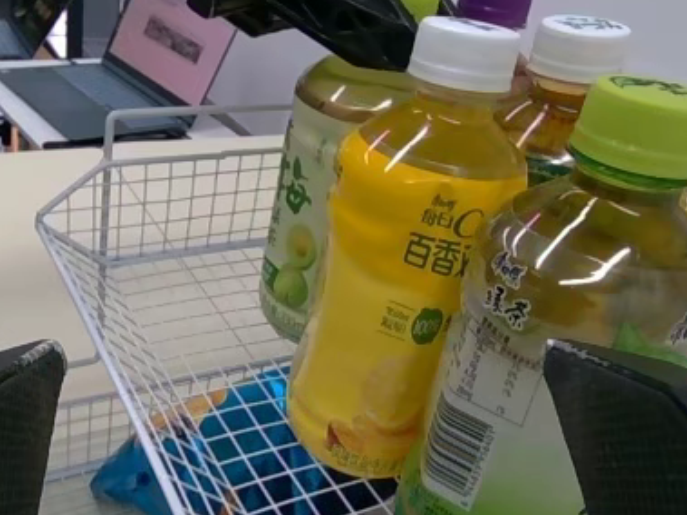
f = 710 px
Relative to the spot at pixel column 544, row 234, how far back does the spot at pixel column 508, row 124 sit? (in cm) Answer: 8.0
What depth does the camera see the spot at pixel column 602, row 229 at? (in cm) Answer: 17.4
Depth estimate for the spot at pixel column 374, row 133, please. (in cm) Answer: 21.8
Camera-to-spot at pixel column 486, row 314 range? (in cm) Answer: 18.2
Camera-to-spot at pixel column 372, row 220 range? (in cm) Answer: 21.3
